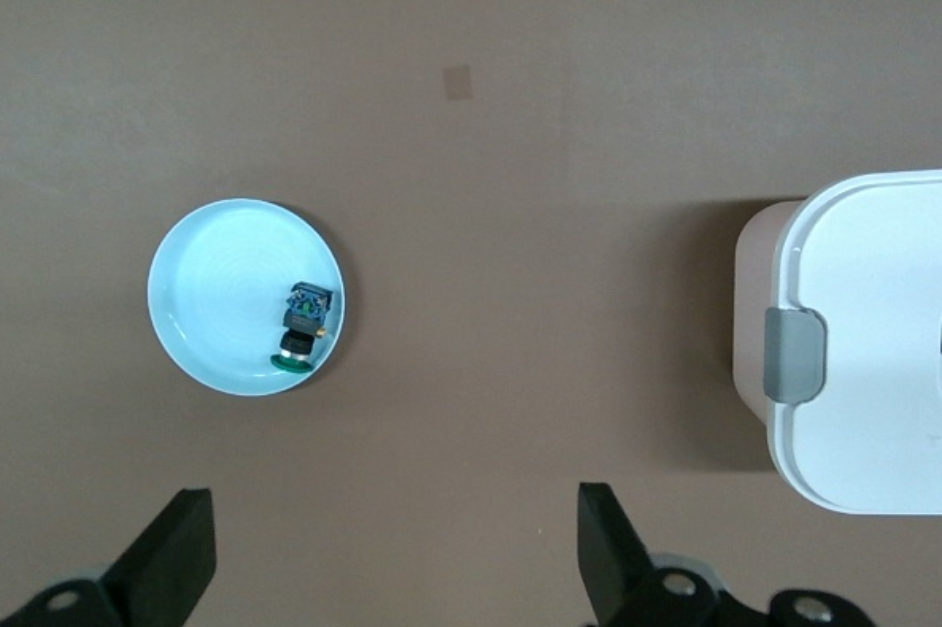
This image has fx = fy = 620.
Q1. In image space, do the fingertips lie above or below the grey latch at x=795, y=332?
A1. The fingertips appear below the grey latch at x=795, y=332 in the photo.

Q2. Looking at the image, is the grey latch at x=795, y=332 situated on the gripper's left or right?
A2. Should be right.

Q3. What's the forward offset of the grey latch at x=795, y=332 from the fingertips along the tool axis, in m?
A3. 0.246 metres more.

